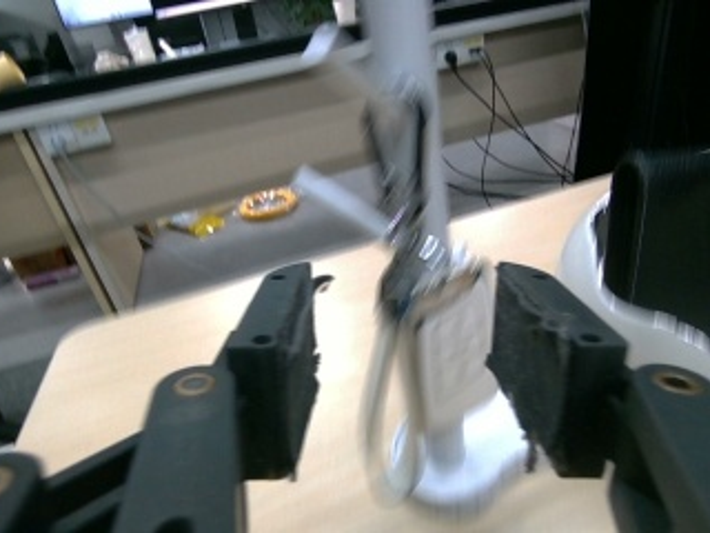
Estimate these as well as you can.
<question>Work out how far the point at x=444, y=449 is from the camera's viewpoint.</question>
<answer>around 235 mm</answer>
<question>Of the two, the point at x=331, y=483 and the point at x=489, y=38, which is closest to the camera?</question>
<answer>the point at x=331, y=483</answer>
<question>Which is farther out, the point at x=595, y=451 or the point at x=234, y=63?</question>
<answer>the point at x=234, y=63</answer>
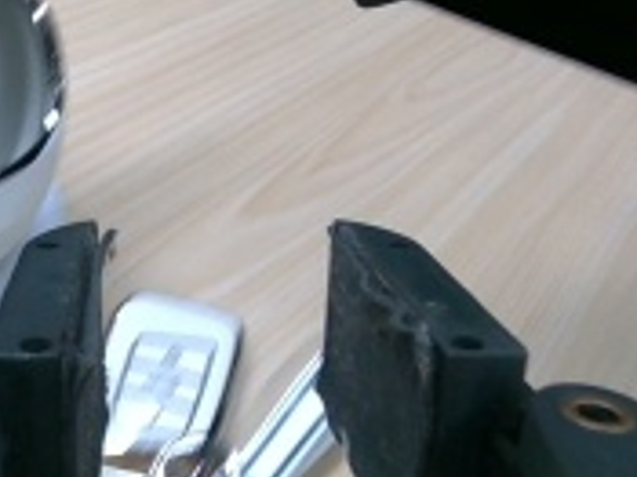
<question>Work out how far the point at x=151, y=369 is from the camera's viewpoint.</question>
<answer>around 231 mm</answer>
<question>Of the two, the point at x=467, y=420 and the point at x=496, y=227, which is closest to the camera?</question>
<answer>the point at x=467, y=420</answer>
<question>Which is farther out, the point at x=362, y=52 or the point at x=234, y=333?</question>
<answer>the point at x=362, y=52</answer>
